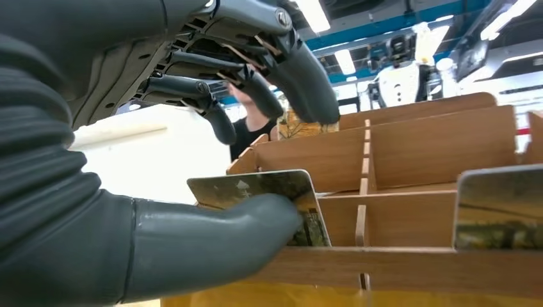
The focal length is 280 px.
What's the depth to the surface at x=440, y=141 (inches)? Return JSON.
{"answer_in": 8.5}
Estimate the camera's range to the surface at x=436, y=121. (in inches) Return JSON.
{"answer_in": 8.4}
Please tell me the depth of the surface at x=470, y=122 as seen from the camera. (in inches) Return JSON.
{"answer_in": 8.1}
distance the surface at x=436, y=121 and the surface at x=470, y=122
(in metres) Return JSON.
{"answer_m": 0.023}
